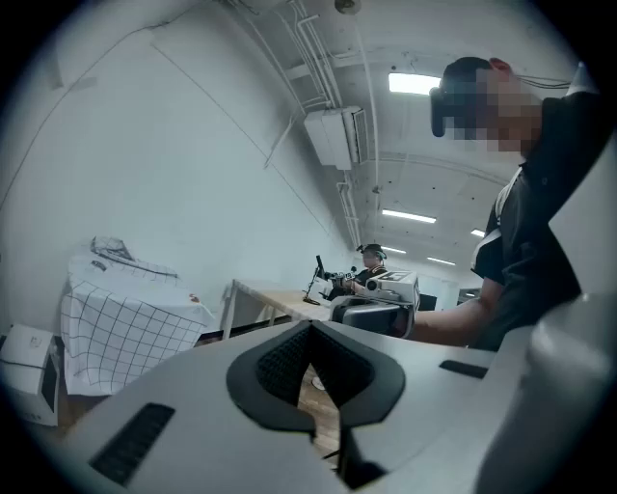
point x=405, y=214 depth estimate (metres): 2.91
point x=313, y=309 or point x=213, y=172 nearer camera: point x=213, y=172
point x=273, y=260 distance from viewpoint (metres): 2.11
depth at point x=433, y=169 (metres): 2.17
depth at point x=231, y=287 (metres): 1.52
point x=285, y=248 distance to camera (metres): 2.34
